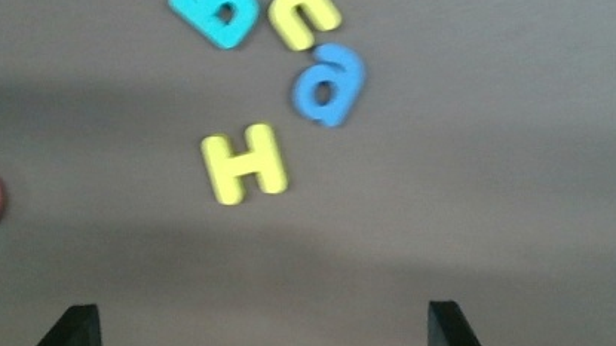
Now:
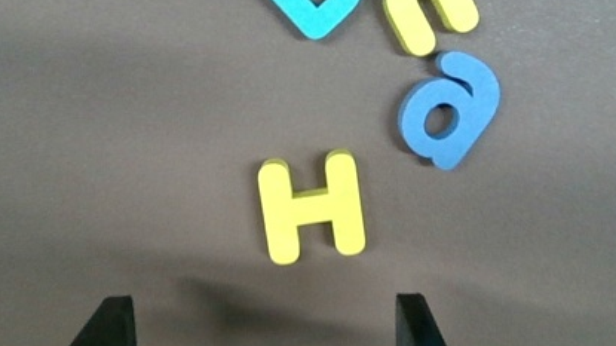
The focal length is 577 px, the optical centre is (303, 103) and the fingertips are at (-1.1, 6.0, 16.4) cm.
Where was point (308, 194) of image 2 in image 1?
[239, 154]
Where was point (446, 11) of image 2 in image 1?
[316, 16]
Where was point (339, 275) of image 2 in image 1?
[271, 208]
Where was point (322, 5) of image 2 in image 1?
[231, 24]
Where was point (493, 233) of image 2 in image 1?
[377, 168]
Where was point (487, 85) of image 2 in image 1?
[354, 64]
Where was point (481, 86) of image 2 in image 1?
[350, 65]
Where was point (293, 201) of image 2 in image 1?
[229, 159]
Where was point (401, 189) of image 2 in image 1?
[304, 143]
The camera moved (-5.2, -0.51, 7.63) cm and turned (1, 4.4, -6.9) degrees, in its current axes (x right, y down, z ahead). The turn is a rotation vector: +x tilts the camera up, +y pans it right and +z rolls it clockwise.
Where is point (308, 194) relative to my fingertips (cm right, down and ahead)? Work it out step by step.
Match in image 1: (239, 154)
Lens distortion: small
With the camera's turn undone = (239, 154) rotated by (-1, -4.4, 6.9) degrees = (187, 154)
Disparity in x = 187 − 308 = -121 px
Pixels from centre = 187 − 303 = -116 px
Depth = (focal length × move right − pixels from centre × move ahead) / disparity = (577 × (-5.2) − (-116) × 7.63) / (-121) = (-3000.4 − (-885.08)) / (-121) = -2115.32 / (-121) = 17.5 cm
Right of the camera = (x − centre x) × depth / focal length = (308 − 303) × 17.5 / 577 = 0.2 cm
Down from the camera = (y − centre y) × depth / focal length = (194 − 103) × 17.5 / 577 = 2.8 cm
From the fingertips = (right, down, depth) − fingertips = (0.2, 2.8, 17.5) − (-1.1, 6.0, 16.4) = (1.3, -3.2, 1.1) cm
Would the fingertips close on that exact spot? no
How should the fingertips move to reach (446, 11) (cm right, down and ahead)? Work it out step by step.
Match in image 1: (316, 16)
Lens distortion: small
With the camera's turn undone = (316, 16) rotated by (-1, -4.4, 6.9) degrees = (282, 26)
Disparity in x = 282 − 446 = -164 px
Pixels from centre = 282 − 303 = -21 px
Depth = (focal length × move right − pixels from centre × move ahead) / disparity = (577 × (-5.2) − (-21) × 7.63) / (-164) = (-3000.4 − (-160.23)) / (-164) = -2840.17 / (-164) = 17.3 cm
Right of the camera = (x − centre x) × depth / focal length = (446 − 303) × 17.3 / 577 = 4.3 cm
Down from the camera = (y − centre y) × depth / focal length = (11 − 103) × 17.3 / 577 = -2.8 cm
From the fingertips = (right, down, depth) − fingertips = (4.3, -2.8, 17.3) − (-1.1, 6.0, 16.4) = (5.4, -8.8, 0.9) cm
Would the fingertips close on that exact spot? no
